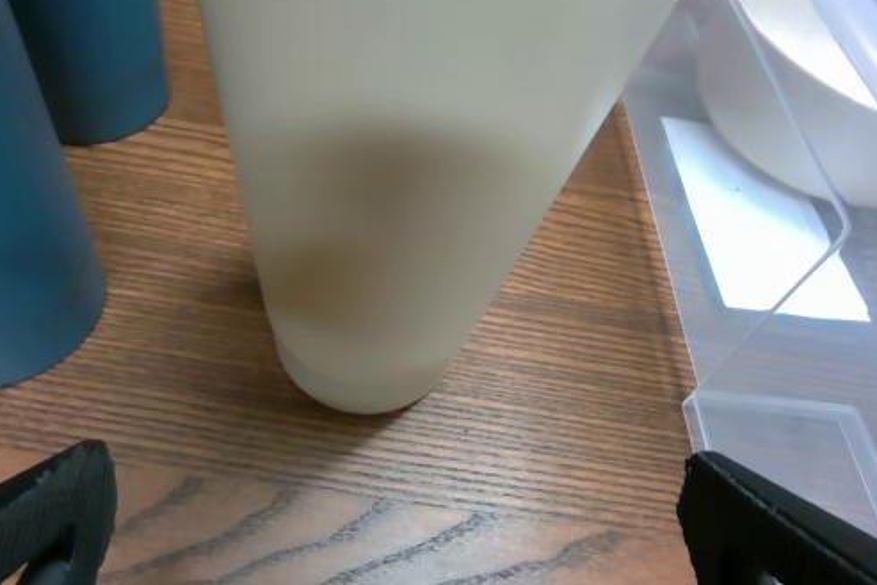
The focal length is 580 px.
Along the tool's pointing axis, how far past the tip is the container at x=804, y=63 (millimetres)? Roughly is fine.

around 119 millimeters

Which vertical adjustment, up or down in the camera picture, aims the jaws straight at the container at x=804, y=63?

up

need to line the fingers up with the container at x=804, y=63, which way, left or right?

right

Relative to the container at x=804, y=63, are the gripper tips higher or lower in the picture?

lower

